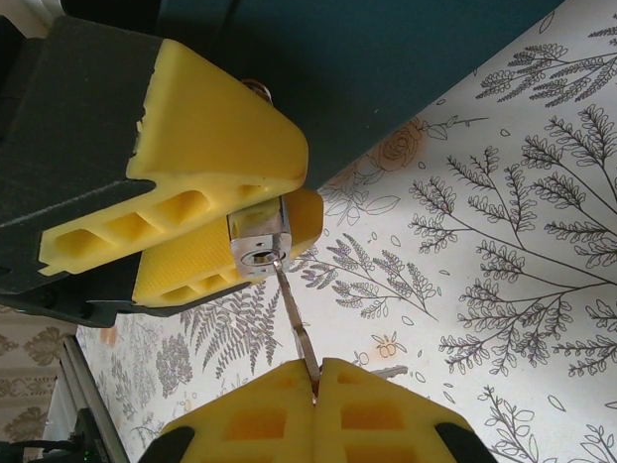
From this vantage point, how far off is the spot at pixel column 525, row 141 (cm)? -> 14.5
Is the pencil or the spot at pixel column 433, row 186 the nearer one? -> No pencil in view
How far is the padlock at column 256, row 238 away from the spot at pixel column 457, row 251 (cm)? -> 9.6
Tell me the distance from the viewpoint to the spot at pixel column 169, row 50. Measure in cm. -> 8.5
